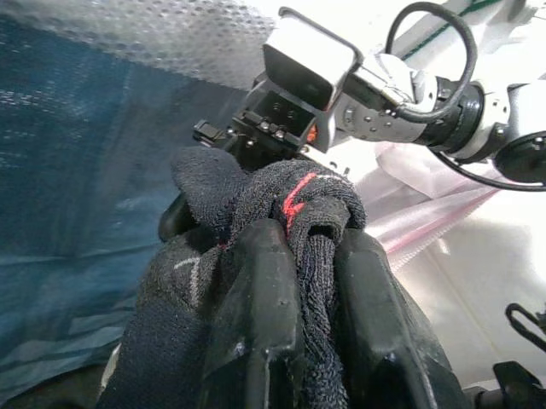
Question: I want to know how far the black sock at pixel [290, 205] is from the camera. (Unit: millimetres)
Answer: approximately 93 millimeters

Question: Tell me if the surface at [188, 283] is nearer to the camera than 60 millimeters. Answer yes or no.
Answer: no

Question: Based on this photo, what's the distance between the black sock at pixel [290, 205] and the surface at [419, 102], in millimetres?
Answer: approximately 179 millimeters

